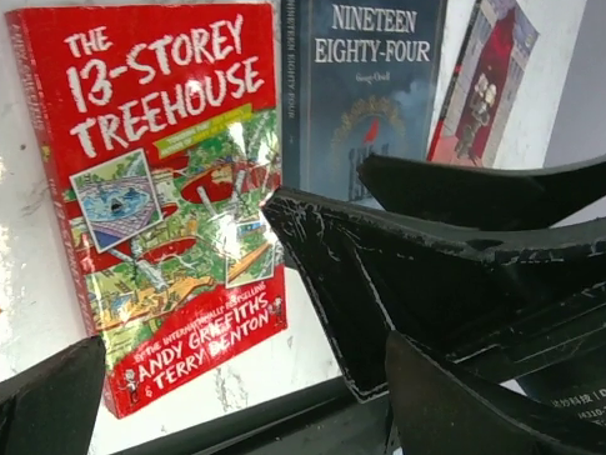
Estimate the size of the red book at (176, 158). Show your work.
Actual size: about 19.7 cm
Edge pixels: (137, 5), (229, 360)
Size in the image = sqrt((229 - 137)^2 + (360 - 5)^2) = 367 px
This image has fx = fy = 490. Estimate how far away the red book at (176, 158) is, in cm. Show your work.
Depth = focal length * actual size / size in the image = 490 * 19.7 / 367 = 26.3 cm
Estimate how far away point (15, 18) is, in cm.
18.3
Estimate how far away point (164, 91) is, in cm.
22.7
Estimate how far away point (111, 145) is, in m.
0.218
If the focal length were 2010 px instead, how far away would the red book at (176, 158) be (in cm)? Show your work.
Depth = focal length * actual size / size in the image = 2010 * 19.7 / 367 = 107.9 cm
